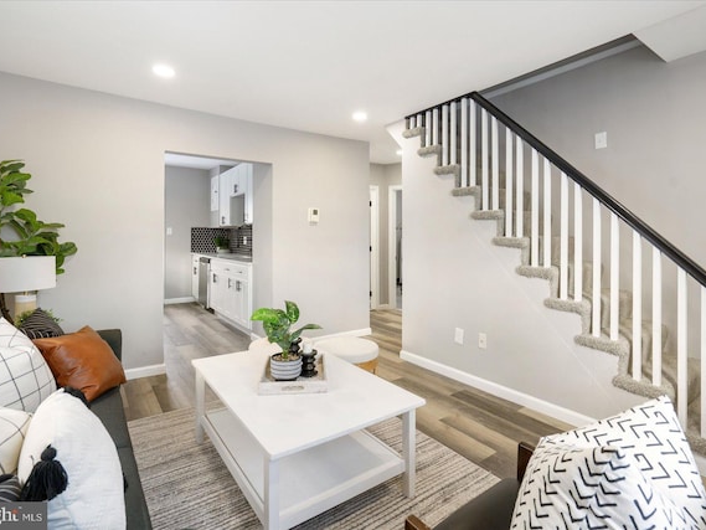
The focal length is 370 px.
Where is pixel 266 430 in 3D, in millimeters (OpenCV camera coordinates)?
(-325, 620, 1398)

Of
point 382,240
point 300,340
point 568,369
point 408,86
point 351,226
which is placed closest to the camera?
point 300,340

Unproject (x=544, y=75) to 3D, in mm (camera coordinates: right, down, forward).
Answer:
(1720, -1705, 3305)

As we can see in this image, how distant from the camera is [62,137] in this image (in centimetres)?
289

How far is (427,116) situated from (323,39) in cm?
147

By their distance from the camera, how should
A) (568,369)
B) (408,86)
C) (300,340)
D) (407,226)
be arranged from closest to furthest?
(300,340) → (568,369) → (408,86) → (407,226)

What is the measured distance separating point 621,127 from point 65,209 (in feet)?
14.2

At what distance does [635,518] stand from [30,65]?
3.78 metres

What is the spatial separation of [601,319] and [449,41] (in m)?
2.02

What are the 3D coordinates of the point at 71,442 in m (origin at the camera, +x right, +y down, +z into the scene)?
(-0.63, 0.39, 0.83)

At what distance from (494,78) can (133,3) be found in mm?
2352

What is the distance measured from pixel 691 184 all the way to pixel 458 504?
2566mm

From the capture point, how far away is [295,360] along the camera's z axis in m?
1.81

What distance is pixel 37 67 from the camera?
2.62 meters

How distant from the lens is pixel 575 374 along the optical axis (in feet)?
7.80

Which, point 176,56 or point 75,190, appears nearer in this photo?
point 176,56

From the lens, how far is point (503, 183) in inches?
140

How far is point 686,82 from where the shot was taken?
2476 millimetres

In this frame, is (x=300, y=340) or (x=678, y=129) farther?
(x=678, y=129)

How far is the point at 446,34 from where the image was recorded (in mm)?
2177

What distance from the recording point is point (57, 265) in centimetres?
274

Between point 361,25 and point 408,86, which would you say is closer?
point 361,25

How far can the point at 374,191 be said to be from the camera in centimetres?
597
